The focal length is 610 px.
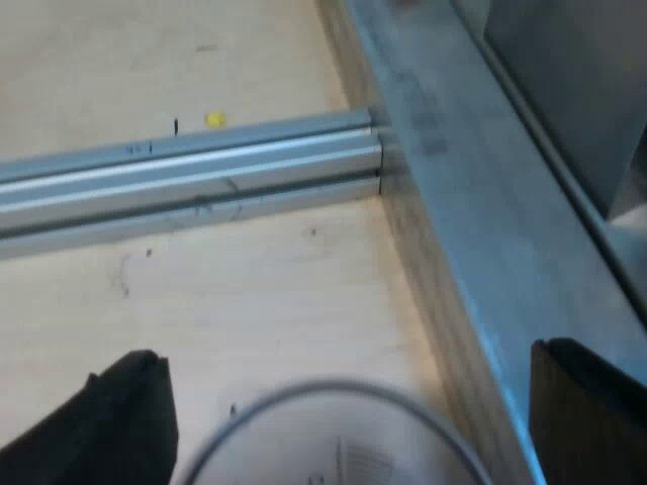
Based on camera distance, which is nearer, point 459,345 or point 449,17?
point 459,345

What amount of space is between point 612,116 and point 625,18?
3.0 cm

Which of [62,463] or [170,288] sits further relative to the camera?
[170,288]

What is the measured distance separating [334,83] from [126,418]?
274 millimetres

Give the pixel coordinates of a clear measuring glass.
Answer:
(303,389)

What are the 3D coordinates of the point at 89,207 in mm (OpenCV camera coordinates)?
(-100, -21, 256)

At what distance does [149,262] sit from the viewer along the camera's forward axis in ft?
0.873

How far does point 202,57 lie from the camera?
35.7 cm

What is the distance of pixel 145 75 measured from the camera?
346 millimetres

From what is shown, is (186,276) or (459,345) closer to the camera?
(459,345)

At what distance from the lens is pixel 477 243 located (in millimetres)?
206

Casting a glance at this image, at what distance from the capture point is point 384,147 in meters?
0.261

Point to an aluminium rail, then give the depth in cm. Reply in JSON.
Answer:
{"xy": [192, 177], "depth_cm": 25.7}

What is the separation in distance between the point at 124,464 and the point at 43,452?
1.9cm

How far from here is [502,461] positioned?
18.0cm

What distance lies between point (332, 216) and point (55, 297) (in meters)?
0.123

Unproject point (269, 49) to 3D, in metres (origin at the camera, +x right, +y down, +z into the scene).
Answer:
(-0.036, -0.123, 0.361)

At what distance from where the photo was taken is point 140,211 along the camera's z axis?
26.7 centimetres

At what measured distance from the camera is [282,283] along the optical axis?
0.259 m
